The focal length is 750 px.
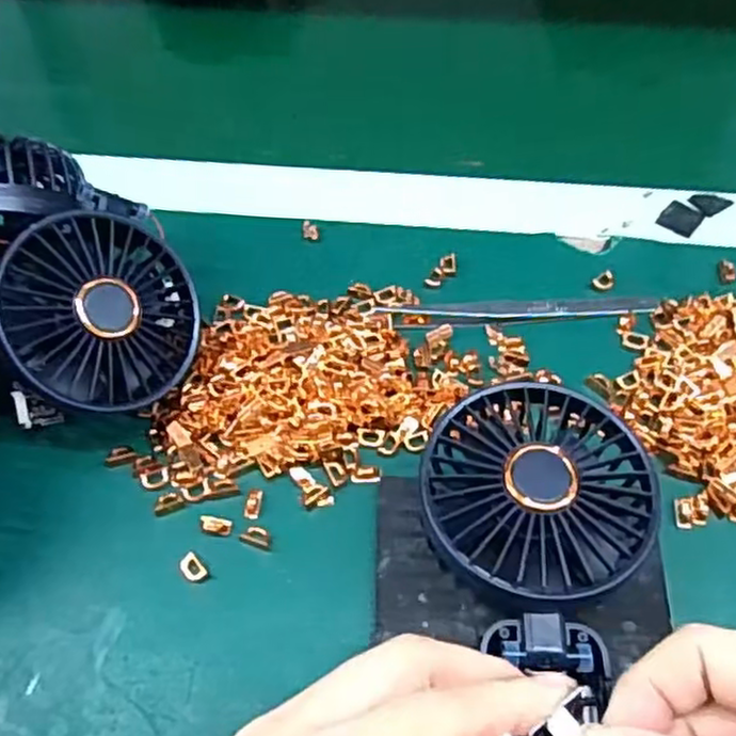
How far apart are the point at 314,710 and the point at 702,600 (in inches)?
7.43

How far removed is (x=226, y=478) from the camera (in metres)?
0.33

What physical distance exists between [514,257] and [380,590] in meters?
0.20

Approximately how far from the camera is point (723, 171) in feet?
4.33

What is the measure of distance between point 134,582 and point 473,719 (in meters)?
0.17

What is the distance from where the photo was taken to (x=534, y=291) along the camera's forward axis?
39.4 centimetres

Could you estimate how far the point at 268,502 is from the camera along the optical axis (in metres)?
0.33

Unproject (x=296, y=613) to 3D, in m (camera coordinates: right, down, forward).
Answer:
(-0.029, 0.101, 0.305)

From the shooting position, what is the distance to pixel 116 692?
0.29m

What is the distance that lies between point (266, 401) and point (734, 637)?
0.21m

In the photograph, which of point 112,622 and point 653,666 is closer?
point 653,666

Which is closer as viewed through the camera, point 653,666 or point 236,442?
point 653,666

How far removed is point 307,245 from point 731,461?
24.0 cm

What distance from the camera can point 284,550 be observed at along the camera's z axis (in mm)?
318

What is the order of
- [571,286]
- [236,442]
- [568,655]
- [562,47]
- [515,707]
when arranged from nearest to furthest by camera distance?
[515,707] < [568,655] < [236,442] < [571,286] < [562,47]

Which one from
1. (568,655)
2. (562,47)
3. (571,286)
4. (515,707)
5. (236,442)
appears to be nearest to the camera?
(515,707)

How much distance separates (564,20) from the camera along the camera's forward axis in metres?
1.14

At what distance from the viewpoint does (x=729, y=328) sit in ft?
1.21

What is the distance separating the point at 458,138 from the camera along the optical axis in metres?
1.26

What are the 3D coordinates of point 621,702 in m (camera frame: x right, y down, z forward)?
(0.071, 0.094, 0.209)

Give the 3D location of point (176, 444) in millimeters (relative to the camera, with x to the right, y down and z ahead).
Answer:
(-87, 35, 339)

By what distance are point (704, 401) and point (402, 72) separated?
3.306ft

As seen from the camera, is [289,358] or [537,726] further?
[289,358]
